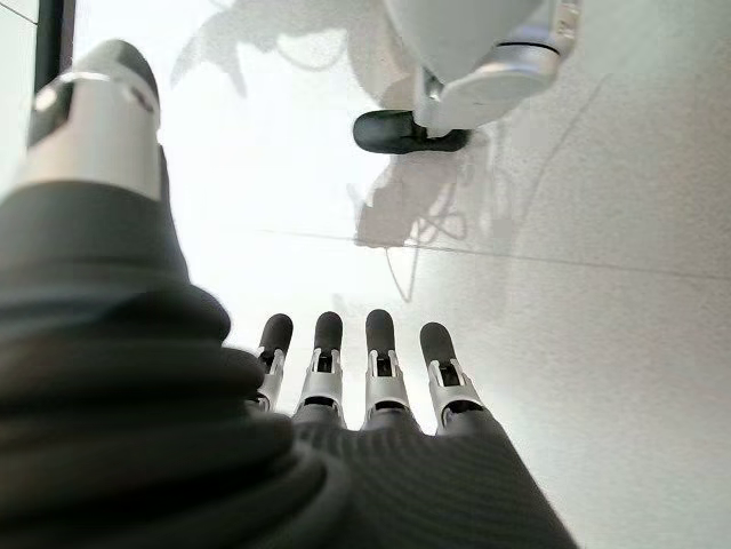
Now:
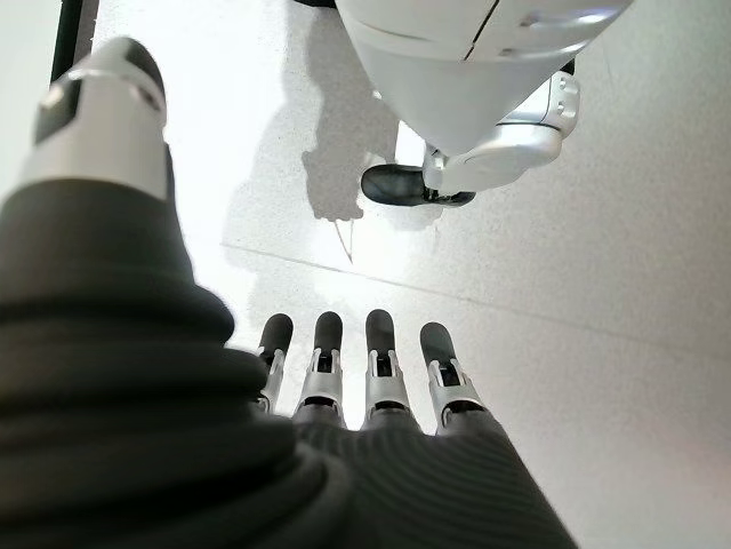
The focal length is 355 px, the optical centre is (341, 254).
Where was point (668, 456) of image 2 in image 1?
[727, 402]
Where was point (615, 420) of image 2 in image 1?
[651, 363]
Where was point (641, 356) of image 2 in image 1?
[671, 287]
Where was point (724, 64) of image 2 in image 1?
out of view
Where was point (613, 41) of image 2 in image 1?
out of view
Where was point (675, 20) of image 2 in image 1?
out of view
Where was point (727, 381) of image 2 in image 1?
out of view
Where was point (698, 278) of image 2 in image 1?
[724, 192]
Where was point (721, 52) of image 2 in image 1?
out of view
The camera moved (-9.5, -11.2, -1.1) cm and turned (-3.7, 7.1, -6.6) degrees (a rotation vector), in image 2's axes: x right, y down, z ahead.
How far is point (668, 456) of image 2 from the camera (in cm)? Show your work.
Match in image 1: (727, 402)
Lens distortion: too large to triangulate
Depth by eye ≈ 67.0 cm
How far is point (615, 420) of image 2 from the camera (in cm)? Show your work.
Match in image 1: (651, 363)
Lens distortion: too large to triangulate
Depth by eye ≈ 65.3 cm
